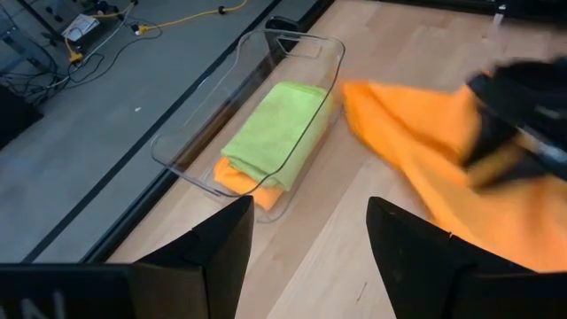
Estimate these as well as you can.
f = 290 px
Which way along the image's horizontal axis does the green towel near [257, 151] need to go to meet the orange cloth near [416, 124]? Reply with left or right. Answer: right
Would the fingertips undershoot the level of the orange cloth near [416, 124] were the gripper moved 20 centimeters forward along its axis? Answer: yes
